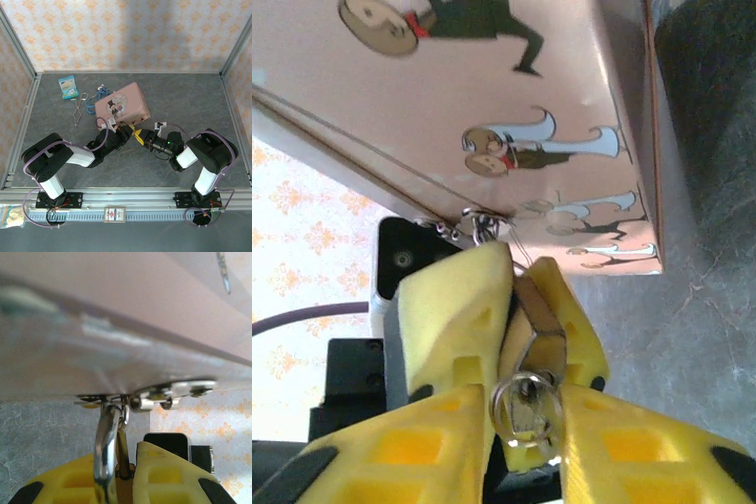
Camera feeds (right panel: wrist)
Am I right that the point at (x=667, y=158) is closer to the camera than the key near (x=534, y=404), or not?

Nope

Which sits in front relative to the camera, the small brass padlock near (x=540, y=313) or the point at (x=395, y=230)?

The small brass padlock near (x=540, y=313)

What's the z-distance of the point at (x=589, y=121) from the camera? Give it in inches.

3.4 in

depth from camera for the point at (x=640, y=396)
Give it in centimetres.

30.2 cm

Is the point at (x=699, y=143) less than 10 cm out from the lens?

Nope

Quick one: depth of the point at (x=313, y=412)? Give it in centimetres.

14.0 cm

